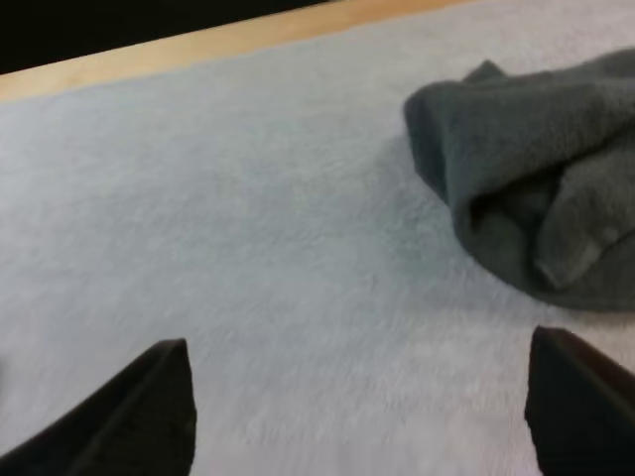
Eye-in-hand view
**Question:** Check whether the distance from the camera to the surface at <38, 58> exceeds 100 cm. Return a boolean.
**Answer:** false

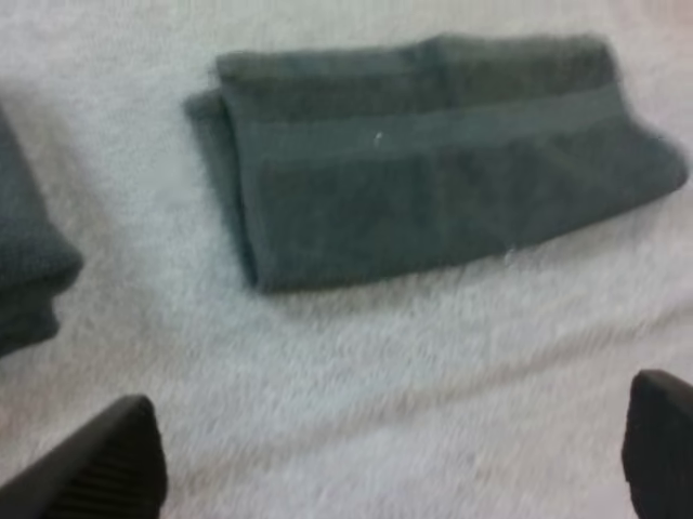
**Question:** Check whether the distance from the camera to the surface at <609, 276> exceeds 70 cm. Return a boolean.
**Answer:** false

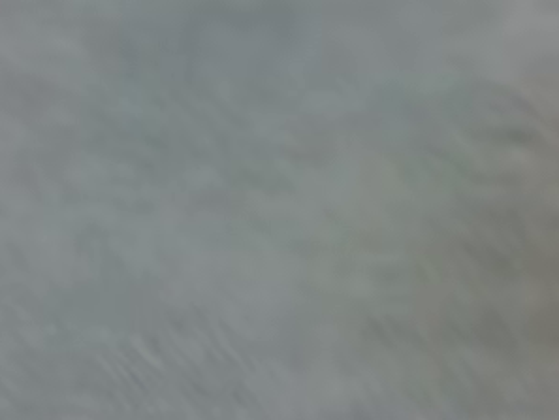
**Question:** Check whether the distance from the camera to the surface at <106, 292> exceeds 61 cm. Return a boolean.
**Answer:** false

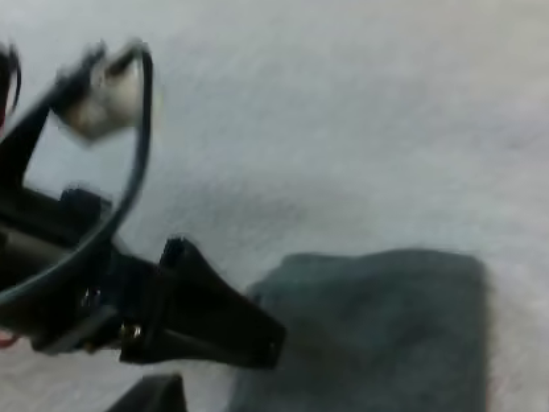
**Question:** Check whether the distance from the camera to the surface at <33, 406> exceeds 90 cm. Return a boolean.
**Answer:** false

